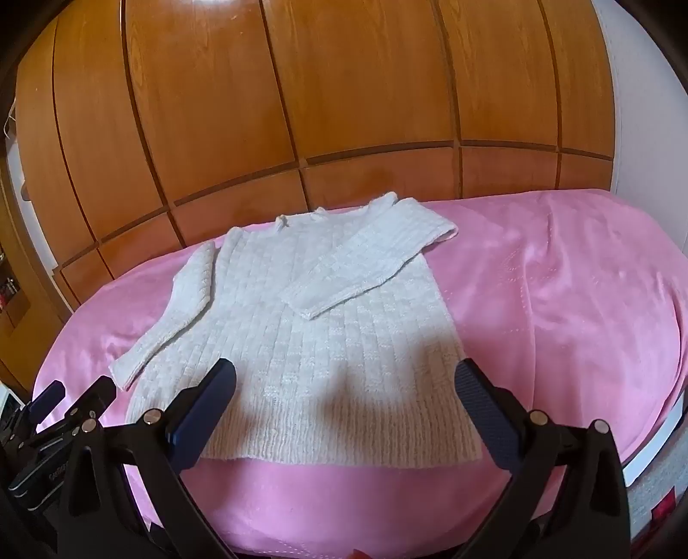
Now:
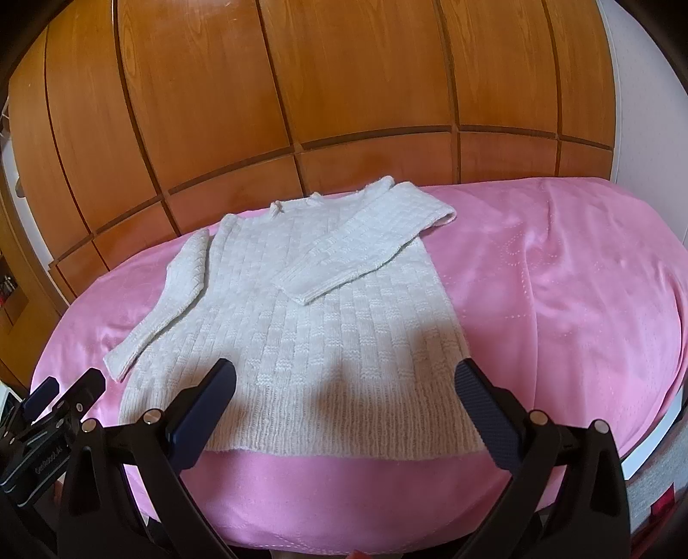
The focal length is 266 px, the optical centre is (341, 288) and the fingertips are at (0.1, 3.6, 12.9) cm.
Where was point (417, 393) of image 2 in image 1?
[418, 405]
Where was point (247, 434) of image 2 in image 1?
[255, 443]
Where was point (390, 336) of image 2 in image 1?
[393, 351]
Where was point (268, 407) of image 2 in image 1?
[275, 418]
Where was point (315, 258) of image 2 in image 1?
[320, 274]
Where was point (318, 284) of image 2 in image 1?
[324, 299]
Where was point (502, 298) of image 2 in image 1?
[501, 313]
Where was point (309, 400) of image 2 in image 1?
[315, 411]
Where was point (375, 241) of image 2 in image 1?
[379, 257]
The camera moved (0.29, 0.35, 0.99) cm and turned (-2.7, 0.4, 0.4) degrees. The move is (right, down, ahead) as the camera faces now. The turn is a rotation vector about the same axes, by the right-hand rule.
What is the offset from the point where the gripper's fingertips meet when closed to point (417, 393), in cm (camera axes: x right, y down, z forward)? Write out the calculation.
Match in image 1: (418, 405)
Lens distortion: too large to triangulate
Depth by eye ~ 20.6 cm
Right of the camera ~ 6.4 cm
Down from the camera ~ 8.9 cm
From the fingertips = (right, down, depth) - fingertips = (6.4, 8.9, 20.6) - (0.1, 3.6, 12.9) = (6.3, 5.3, 7.7) cm
Between the fingers? no
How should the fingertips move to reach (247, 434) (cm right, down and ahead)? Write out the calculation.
Match in image 1: (255, 443)
Lens distortion: too large to triangulate
Depth by eye ~ 19.2 cm
Right of the camera ~ -8.0 cm
Down from the camera ~ 12.5 cm
From the fingertips = (right, down, depth) - fingertips = (-8.0, 12.5, 19.2) - (0.1, 3.6, 12.9) = (-8.1, 8.9, 6.3) cm
Between the fingers? no
